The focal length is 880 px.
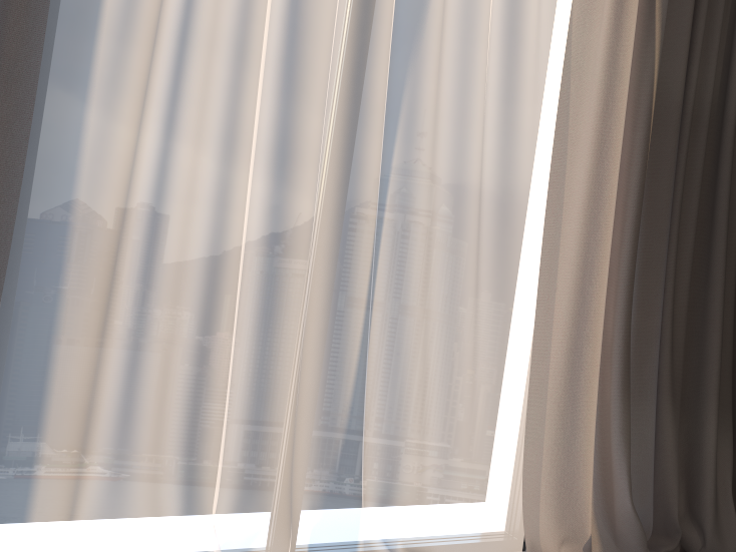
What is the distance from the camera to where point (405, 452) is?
261cm

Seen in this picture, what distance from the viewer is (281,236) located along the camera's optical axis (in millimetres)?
2376

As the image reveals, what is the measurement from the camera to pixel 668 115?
111 inches

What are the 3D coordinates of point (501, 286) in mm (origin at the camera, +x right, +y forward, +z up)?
(415, 2722, -32)

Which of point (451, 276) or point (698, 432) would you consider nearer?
point (451, 276)

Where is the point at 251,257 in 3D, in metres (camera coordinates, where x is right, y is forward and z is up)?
(-0.31, 2.43, 0.05)

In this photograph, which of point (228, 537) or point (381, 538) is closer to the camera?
point (228, 537)

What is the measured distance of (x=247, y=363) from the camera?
2453 mm

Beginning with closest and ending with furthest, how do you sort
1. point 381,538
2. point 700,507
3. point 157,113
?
point 157,113 < point 381,538 < point 700,507

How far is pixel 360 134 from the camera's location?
2434 mm

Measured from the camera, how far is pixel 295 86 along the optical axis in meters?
2.34

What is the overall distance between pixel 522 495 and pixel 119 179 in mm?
1533

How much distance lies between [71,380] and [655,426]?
5.89 feet

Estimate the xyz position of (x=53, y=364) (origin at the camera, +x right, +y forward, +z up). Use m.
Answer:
(-0.72, 2.20, -0.20)

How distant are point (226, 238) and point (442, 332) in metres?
0.73

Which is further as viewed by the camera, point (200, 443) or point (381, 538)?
point (381, 538)

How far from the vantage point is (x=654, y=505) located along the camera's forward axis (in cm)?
290

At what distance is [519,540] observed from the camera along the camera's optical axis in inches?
113

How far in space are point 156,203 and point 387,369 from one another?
80 centimetres

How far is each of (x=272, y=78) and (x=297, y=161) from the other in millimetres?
245

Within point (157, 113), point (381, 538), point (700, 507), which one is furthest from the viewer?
point (700, 507)

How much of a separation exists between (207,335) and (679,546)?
176 cm

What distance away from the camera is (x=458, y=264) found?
2.62 meters
